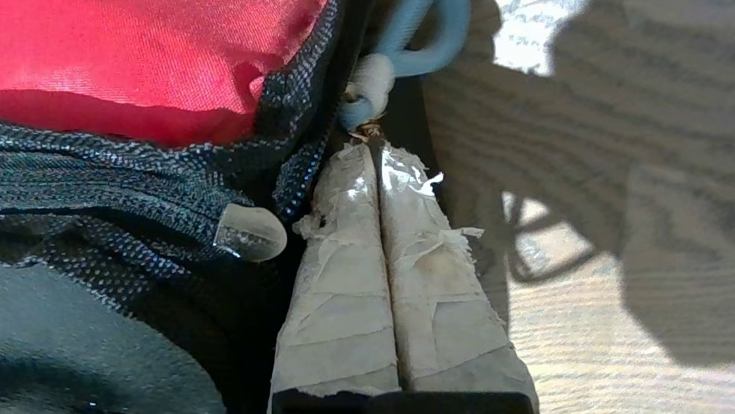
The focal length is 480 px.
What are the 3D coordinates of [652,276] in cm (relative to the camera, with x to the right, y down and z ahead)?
(13.8, 3.3, 24.5)

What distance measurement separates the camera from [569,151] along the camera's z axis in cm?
22.8

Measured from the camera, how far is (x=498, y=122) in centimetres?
23.0

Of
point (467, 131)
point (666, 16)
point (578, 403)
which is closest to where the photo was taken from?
point (666, 16)

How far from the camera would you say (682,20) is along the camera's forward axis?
0.193 m

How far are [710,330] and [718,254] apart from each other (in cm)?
4.2

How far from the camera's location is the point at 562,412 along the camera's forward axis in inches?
11.50

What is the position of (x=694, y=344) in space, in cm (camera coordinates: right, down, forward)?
(16.2, 6.8, 25.3)

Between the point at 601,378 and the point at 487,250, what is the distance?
0.320 ft

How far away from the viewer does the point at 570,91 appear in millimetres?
216

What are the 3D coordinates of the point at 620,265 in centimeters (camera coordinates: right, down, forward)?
(12.4, 2.9, 24.7)

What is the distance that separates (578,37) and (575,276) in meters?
0.119

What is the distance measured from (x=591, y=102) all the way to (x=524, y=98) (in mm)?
28

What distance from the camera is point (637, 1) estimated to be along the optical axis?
194 millimetres

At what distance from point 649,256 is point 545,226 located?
0.161ft

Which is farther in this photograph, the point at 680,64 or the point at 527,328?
the point at 527,328

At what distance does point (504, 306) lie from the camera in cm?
27.2

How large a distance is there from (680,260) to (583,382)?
8.8 cm

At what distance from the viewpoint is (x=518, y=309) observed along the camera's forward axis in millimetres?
272

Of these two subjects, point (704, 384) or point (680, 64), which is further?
point (704, 384)

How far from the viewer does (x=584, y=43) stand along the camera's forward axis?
20.6 centimetres

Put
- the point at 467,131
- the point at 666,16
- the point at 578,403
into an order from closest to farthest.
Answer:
the point at 666,16 < the point at 467,131 < the point at 578,403
